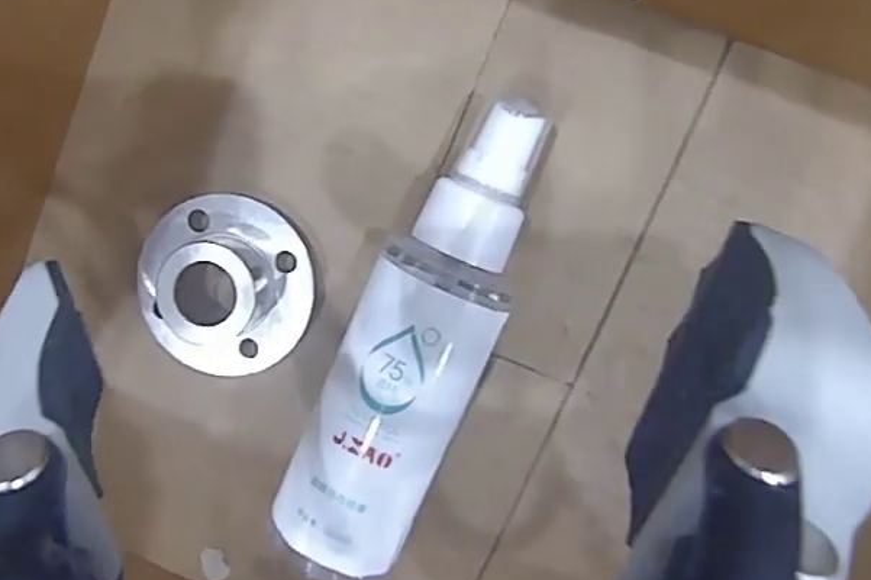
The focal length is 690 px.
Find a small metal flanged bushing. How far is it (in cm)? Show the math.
Pixel: (225, 274)
Edges: (226, 193), (226, 376)
Size in pixels = 376 − 193 = 183 px
Actual size ≈ 5.5 cm
Distance = focal length × actual size ÷ size in pixels = 690 × 5.5 ÷ 183 = 20.7 cm
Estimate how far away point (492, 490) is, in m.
0.21
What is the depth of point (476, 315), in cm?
18.3
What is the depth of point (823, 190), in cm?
19.3
